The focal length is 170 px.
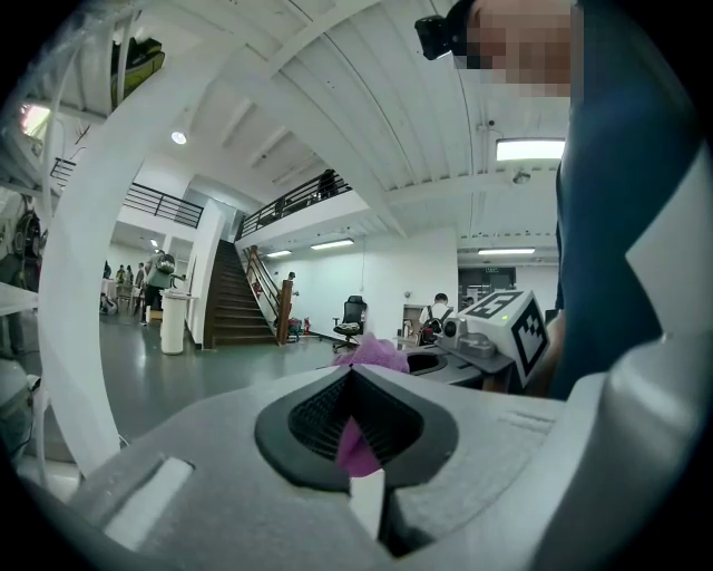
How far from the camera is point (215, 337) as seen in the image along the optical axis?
7.070 ft

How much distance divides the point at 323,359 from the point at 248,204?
7.57 m

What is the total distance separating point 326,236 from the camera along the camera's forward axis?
4161 mm

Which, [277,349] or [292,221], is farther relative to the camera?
[292,221]

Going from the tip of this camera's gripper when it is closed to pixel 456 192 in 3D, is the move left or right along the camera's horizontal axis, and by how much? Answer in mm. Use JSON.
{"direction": "right", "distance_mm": 1249}

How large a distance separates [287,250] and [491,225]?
5033 millimetres

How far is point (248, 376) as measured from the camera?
1.52 metres

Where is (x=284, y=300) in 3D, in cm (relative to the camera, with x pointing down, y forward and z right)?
(33.7, 308.8, -131.4)

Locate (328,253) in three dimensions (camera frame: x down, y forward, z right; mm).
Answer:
(-781, 4419, -671)

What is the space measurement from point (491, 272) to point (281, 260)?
22.404 feet

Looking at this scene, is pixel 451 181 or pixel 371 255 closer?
pixel 451 181

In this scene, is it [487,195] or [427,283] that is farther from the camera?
[427,283]

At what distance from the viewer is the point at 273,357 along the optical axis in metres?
2.27

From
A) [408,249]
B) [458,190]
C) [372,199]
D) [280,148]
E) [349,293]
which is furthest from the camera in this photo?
[280,148]

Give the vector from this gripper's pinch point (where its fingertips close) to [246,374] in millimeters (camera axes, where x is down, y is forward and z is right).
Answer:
(958, 1441, -1185)

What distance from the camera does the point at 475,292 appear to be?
4475 millimetres

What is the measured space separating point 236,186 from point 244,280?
13.639 ft

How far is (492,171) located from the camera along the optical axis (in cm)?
143.4

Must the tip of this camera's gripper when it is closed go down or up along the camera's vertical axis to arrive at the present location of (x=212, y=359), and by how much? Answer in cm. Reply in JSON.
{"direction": "down", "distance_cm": 91.4}

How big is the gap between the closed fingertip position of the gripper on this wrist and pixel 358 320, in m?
3.40

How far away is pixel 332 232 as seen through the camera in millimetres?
3856

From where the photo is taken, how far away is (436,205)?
7.821 feet

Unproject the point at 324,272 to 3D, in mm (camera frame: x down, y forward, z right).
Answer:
(-272, 4384, -751)

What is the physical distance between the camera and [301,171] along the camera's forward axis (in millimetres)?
5942

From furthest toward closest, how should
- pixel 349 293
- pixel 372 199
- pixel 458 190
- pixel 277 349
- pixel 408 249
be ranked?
pixel 349 293 > pixel 408 249 > pixel 277 349 > pixel 372 199 > pixel 458 190

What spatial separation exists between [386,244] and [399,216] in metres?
0.87

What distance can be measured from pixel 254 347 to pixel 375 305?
2.42 m
